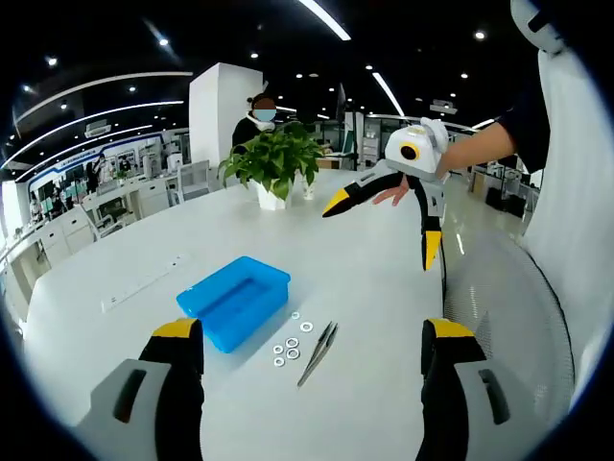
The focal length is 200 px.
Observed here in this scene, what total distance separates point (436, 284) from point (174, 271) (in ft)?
1.96

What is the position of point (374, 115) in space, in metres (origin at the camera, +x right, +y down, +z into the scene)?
(1.796, -3.256, 4.865)

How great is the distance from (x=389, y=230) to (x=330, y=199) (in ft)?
1.23

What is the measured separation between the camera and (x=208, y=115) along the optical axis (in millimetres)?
2613

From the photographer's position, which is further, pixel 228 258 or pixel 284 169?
pixel 284 169

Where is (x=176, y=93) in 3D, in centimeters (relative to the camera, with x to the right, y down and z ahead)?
(-305.9, -311.3, 301.7)

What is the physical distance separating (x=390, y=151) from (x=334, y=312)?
0.26 m

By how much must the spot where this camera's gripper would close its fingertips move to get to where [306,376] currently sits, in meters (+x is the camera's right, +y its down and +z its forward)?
(-0.009, 0.126, 0.095)

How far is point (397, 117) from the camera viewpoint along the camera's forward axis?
181.66 inches

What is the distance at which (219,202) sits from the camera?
92.3cm

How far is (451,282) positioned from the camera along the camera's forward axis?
13.68 inches

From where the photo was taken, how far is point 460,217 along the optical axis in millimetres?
2921

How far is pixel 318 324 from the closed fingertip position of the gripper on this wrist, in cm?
19.8

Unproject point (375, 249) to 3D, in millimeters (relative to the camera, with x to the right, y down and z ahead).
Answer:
(166, 47, 504)

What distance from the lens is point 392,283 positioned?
0.38 meters

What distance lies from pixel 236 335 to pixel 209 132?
11.180ft

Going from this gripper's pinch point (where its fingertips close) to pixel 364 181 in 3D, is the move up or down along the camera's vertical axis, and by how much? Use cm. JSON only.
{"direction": "up", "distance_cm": 13.0}

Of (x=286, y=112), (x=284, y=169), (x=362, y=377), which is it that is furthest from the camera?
(x=286, y=112)

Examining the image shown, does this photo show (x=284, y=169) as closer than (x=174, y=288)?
No

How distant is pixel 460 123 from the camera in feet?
13.33

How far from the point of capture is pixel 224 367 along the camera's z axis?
0.692ft

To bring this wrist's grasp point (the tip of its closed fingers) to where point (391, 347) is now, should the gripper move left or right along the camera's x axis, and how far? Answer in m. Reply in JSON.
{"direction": "right", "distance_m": 0.114}

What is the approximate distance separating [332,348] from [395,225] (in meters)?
0.51

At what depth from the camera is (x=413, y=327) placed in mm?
270

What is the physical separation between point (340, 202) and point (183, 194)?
2467 millimetres

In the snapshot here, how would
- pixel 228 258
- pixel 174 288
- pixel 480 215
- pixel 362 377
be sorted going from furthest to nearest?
pixel 480 215 > pixel 228 258 > pixel 174 288 > pixel 362 377
